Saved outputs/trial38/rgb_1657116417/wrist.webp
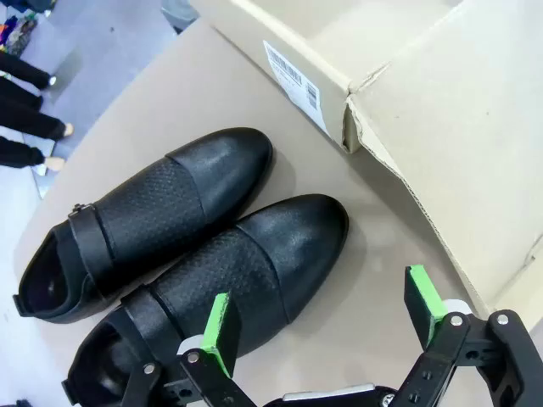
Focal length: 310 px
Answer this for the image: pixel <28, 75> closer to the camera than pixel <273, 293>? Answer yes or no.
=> no
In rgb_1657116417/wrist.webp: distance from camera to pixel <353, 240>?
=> 240 millimeters
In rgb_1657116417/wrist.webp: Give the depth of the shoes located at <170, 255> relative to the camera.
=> 226 millimeters
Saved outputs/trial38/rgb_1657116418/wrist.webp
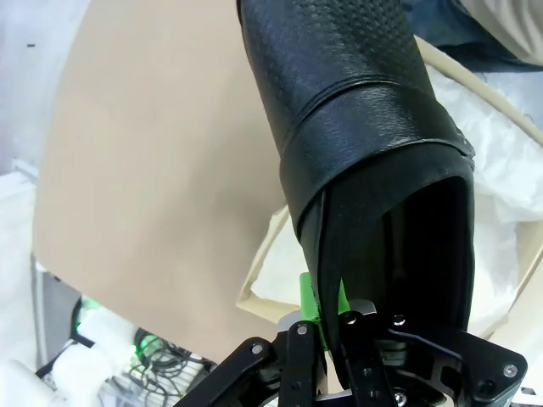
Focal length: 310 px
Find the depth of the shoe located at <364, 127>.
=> 87 millimeters
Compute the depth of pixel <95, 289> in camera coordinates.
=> 523 millimeters
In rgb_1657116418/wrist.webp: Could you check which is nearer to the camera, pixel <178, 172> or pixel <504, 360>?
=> pixel <504, 360>
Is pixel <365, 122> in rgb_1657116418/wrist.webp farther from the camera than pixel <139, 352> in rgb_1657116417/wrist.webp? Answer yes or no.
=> no
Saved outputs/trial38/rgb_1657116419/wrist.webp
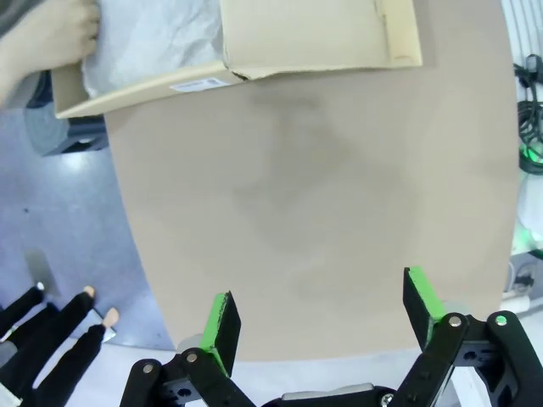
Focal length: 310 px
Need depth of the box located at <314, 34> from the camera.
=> 275 millimeters
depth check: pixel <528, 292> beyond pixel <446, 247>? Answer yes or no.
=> yes
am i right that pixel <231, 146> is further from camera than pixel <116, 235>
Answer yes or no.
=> no
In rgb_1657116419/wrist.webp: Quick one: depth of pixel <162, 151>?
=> 403 millimeters
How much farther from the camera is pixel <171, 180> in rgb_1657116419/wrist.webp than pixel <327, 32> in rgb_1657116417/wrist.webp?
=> 163 millimeters
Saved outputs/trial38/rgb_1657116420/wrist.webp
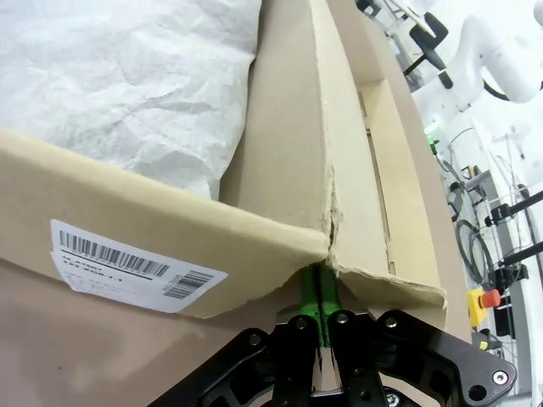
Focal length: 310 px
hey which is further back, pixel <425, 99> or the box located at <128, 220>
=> pixel <425, 99>
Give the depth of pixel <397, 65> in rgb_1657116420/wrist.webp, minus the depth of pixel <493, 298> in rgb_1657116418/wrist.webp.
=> 275 millimeters
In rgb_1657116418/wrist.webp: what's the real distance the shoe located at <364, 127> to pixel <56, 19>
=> 2022 millimeters
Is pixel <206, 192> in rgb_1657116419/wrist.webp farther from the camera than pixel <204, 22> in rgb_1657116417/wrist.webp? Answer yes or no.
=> yes
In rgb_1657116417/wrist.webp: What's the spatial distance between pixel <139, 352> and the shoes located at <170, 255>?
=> 80 millimeters
